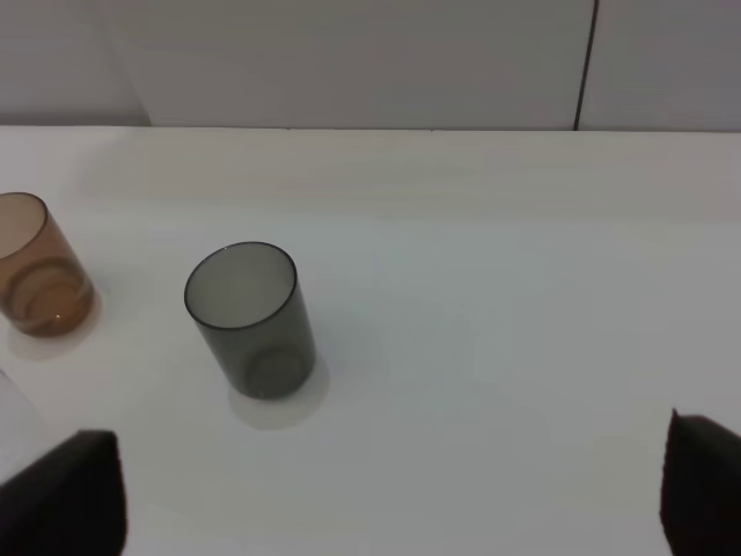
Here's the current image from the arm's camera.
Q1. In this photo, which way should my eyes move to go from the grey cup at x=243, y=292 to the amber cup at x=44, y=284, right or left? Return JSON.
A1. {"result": "left"}

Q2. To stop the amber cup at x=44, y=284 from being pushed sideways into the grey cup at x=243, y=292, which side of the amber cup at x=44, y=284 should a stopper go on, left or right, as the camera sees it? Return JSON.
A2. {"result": "right"}

